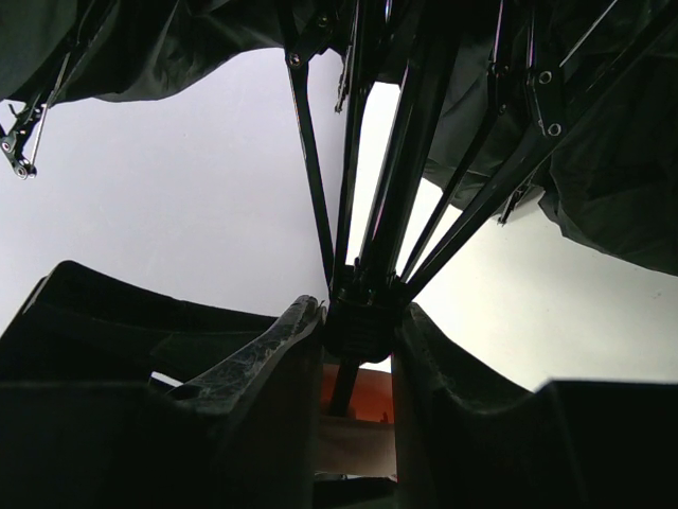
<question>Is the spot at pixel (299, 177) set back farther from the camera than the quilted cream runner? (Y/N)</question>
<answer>I can't spot any quilted cream runner.</answer>
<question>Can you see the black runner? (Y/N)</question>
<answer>Y</answer>
